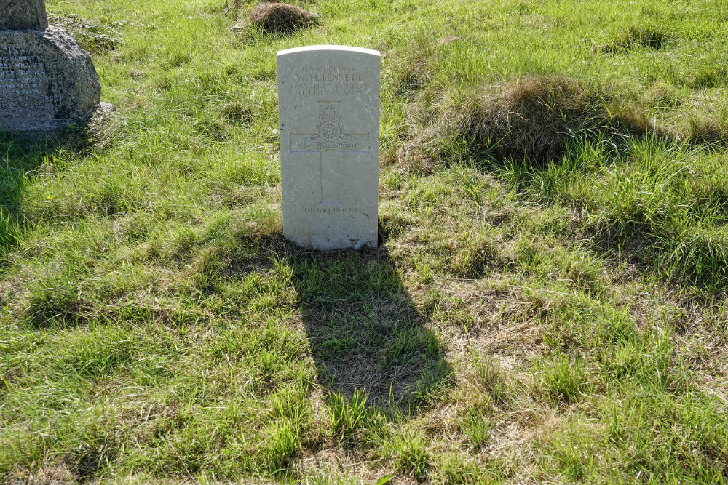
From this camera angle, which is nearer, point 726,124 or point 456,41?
point 726,124

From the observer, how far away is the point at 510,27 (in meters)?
6.24

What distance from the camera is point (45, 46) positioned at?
195 inches

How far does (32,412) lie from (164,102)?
3759 millimetres

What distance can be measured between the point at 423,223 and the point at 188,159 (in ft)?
6.99

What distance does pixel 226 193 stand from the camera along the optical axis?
13.9 feet

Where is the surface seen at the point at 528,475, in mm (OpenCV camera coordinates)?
(665, 940, 2223)

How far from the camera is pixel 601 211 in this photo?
11.8 ft

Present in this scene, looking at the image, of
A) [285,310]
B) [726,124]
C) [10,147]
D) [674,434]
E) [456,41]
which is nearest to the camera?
[674,434]

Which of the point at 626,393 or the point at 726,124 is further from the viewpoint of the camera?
the point at 726,124

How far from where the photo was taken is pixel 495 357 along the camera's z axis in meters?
2.85

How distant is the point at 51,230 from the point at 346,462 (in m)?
2.77

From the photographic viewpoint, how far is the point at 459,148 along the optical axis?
14.4 feet

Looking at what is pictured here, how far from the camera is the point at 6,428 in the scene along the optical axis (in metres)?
2.44

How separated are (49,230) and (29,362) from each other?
4.34ft

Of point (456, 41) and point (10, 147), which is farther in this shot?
point (456, 41)

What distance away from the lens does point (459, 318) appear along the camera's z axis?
10.2 feet

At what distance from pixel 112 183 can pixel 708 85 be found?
4.97 metres

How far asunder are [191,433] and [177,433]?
0.07m

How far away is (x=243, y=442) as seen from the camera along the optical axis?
239 centimetres

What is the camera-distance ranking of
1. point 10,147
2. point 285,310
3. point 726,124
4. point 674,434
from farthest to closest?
point 10,147
point 726,124
point 285,310
point 674,434

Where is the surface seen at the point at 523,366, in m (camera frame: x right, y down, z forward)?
(0.80, 0.63, 2.77)

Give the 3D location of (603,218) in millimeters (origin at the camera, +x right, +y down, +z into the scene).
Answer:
(1547, -155, 3562)
